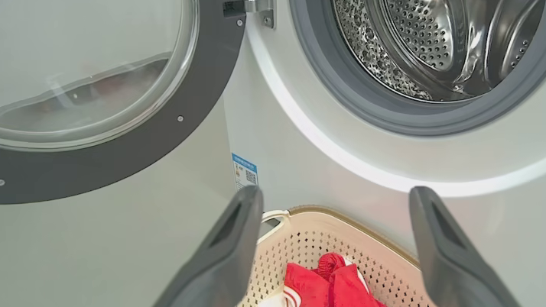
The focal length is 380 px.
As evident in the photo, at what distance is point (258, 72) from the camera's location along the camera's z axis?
54.0 cm

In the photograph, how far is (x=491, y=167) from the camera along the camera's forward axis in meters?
0.386

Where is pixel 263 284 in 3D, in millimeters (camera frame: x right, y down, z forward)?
(-14, 194, 559)

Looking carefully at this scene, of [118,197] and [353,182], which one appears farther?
[118,197]

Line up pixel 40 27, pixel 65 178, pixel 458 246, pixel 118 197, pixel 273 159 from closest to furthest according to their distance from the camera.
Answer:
pixel 458 246 → pixel 40 27 → pixel 65 178 → pixel 273 159 → pixel 118 197

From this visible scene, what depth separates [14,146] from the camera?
33.5cm

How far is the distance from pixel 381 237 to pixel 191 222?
377 mm

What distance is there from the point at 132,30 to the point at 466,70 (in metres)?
0.592

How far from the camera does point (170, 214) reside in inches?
29.81

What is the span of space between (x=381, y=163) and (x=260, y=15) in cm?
25.3

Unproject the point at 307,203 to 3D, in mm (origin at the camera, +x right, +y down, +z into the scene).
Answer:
(56, 81, 604)

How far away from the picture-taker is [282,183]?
2.053 feet

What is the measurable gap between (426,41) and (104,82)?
0.585 m

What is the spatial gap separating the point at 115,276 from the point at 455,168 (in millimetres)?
546

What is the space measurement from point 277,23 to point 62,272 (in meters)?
0.525

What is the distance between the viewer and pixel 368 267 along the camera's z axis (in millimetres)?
535

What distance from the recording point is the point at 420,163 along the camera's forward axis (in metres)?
0.448

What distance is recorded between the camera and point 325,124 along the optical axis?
0.524 metres

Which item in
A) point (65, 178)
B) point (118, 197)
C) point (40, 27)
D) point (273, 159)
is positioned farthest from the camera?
point (118, 197)

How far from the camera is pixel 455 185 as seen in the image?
0.422 m

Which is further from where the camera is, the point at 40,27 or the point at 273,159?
the point at 273,159

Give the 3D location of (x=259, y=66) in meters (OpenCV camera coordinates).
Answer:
(-0.018, -0.120, 0.533)

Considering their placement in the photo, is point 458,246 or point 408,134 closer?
point 458,246
